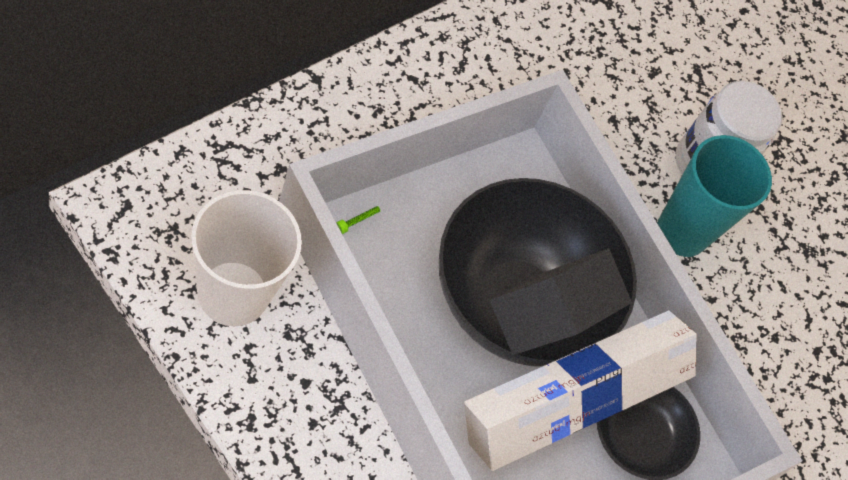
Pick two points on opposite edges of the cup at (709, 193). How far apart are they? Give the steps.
Actual span ≈ 6.2 cm
Edge pixels: (687, 166), (734, 223)
Span in the image = sqrt((734 - 687)^2 + (223 - 166)^2) = 74 px
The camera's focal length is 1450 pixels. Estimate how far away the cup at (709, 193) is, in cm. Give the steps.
Depth = focal length * actual span / span in the image = 1450 * 6.2 / 74 = 121.5 cm
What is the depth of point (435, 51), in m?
1.31
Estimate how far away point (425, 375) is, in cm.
116.6
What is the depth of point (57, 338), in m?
1.86
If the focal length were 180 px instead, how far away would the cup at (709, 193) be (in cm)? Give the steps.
Depth = focal length * actual span / span in the image = 180 * 6.2 / 74 = 15.1 cm
